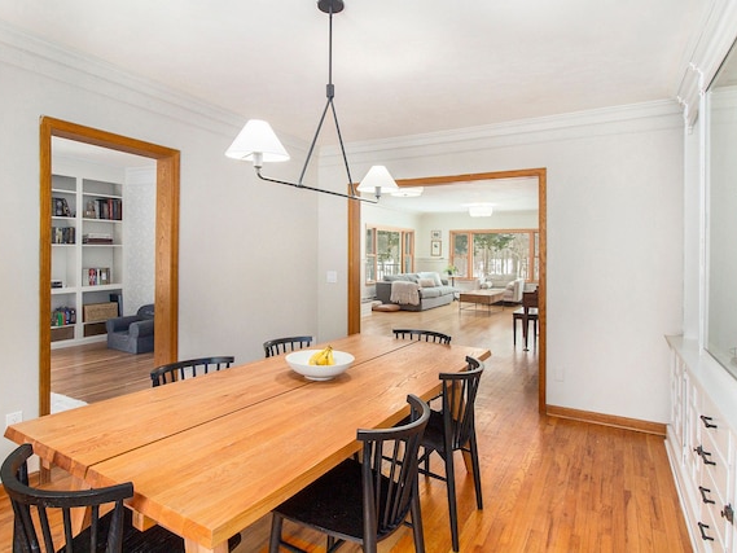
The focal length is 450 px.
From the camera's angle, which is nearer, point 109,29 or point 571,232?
point 109,29

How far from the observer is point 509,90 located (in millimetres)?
3193

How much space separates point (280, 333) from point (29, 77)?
2.79 metres

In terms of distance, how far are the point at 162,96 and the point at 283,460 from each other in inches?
113

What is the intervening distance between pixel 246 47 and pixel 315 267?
107 inches

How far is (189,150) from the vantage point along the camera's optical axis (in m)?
3.46

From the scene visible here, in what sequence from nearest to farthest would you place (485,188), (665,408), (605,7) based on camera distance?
(605,7), (665,408), (485,188)

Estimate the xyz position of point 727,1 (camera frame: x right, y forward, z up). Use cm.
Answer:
(153, 196, 117)

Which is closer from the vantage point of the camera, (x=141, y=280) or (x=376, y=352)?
(x=376, y=352)

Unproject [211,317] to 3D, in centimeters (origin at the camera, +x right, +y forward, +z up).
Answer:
(-130, 367, -34)

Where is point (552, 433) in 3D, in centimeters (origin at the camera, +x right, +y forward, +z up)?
(142, 351, -121)

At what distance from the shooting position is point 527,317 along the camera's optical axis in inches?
249

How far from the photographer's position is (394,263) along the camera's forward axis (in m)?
12.7

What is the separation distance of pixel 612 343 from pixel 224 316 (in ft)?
10.5

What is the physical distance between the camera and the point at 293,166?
179 inches

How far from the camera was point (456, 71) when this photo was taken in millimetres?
2882

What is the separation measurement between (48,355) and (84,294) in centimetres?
465

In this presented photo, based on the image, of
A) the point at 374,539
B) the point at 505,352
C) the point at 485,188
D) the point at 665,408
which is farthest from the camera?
the point at 485,188

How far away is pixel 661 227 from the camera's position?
11.5 feet

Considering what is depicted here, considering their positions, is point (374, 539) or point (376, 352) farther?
point (376, 352)

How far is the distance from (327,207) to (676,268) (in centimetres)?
323

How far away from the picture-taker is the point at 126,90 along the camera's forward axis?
116 inches

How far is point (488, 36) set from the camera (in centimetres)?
243
